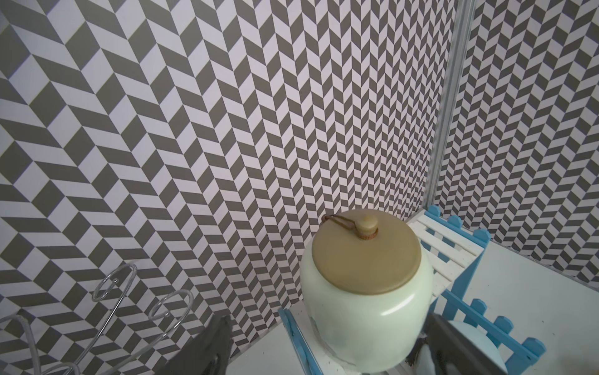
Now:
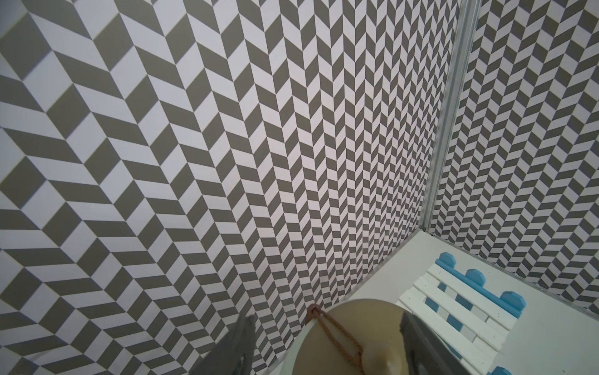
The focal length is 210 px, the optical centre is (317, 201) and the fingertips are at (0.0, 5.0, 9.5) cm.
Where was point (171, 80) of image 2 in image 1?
[184, 69]
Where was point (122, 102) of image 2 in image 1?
[148, 87]
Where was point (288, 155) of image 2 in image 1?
[281, 135]
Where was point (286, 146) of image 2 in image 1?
[280, 128]
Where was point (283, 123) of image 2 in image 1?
[276, 107]
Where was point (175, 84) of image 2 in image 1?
[187, 74]
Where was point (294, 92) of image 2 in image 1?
[285, 79]
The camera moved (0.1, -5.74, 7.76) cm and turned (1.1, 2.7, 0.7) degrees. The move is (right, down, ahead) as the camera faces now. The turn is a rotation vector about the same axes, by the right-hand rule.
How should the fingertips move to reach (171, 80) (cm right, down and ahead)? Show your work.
Match in image 1: (184, 69)
Lens distortion: small
With the camera's turn undone = (184, 69) rotated by (-1.1, -2.7, -0.7) degrees = (170, 72)
Disparity in y = 72 - 80 = -8 px, too small to triangulate
Depth by eye ≈ 19.0 cm
Right of the camera ≈ -13.3 cm
Down from the camera ≈ -10.3 cm
Offset = (right, down, depth) - fingertips = (-13.3, -10.3, 19.0) - (0.0, 5.0, 9.5) = (-13.3, -15.3, 9.5) cm
Is that point where the fingertips would close? no
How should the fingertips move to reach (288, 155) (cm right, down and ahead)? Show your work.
Match in image 1: (281, 135)
Lens distortion: small, but non-square pixels can throw off triangulation
Depth by eye ≈ 30.2 cm
Right of the camera ≈ -4.2 cm
Down from the camera ≈ -6.2 cm
Offset = (right, down, depth) - fingertips = (-4.2, -6.2, 30.2) - (0.0, 5.0, 9.5) = (-4.2, -11.2, 20.7) cm
Is that point where the fingertips would close? no
